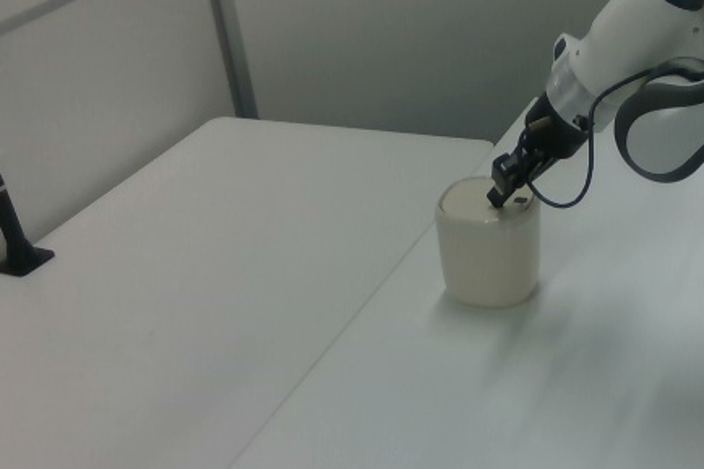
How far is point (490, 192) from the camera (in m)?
1.247
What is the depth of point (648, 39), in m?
1.011
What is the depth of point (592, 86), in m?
1.066
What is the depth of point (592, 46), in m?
1.049
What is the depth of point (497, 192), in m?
1.240
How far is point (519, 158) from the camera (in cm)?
116.3
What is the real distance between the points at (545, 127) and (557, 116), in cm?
2.6
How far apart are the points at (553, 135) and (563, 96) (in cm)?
5.3
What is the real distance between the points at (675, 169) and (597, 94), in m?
0.141
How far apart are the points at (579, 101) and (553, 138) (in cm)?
6.3
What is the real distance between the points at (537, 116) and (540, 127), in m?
0.014
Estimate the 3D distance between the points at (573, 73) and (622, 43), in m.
0.070
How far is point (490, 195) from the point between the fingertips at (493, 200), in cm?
1.8
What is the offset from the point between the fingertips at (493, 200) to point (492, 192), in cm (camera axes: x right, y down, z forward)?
-0.2, -0.7, -2.1
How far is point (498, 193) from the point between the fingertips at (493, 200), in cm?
2.8
